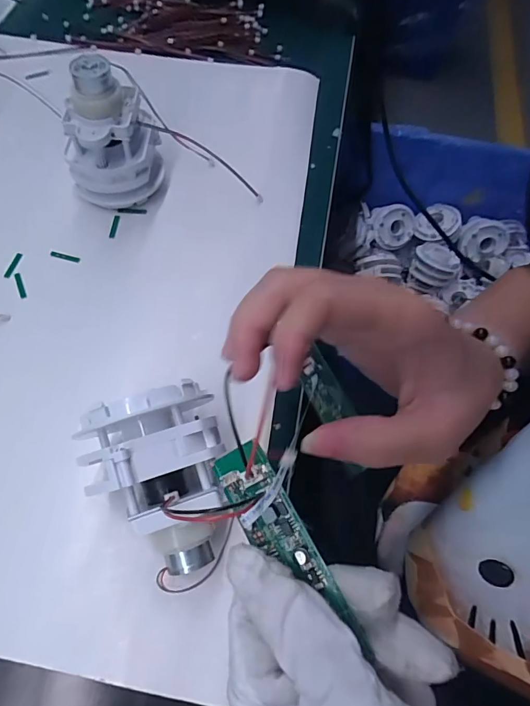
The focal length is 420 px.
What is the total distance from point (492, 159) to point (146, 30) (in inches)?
21.94

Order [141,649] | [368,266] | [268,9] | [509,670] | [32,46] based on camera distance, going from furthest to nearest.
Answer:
[368,266]
[268,9]
[32,46]
[509,670]
[141,649]

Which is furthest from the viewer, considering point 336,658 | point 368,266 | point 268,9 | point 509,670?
point 368,266

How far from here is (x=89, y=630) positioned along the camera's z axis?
7.21 inches

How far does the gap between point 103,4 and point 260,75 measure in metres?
0.184

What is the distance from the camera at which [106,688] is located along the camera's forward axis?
0.566 ft

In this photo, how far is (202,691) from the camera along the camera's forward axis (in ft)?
0.583

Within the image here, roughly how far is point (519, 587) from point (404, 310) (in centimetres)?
17.5

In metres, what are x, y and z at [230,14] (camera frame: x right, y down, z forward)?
(-0.038, -0.330, 0.425)

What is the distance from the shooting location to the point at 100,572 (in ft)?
0.647

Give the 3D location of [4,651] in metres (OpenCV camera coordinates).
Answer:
(-0.121, 0.139, 0.174)

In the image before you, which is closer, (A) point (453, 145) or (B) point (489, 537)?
(B) point (489, 537)

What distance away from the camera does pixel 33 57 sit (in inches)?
14.90

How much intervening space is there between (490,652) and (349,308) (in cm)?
21.2

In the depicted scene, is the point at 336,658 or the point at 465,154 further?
the point at 465,154

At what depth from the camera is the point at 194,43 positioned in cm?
40.4

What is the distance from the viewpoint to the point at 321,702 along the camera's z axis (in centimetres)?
12.2

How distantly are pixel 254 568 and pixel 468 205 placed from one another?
0.780 meters

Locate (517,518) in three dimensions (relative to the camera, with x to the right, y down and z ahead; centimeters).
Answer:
(13.1, 8.9, 23.5)

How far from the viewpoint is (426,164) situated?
71.0 cm

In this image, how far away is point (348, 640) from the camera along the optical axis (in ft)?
0.428

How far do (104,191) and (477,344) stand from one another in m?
0.250

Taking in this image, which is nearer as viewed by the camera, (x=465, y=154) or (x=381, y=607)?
(x=381, y=607)
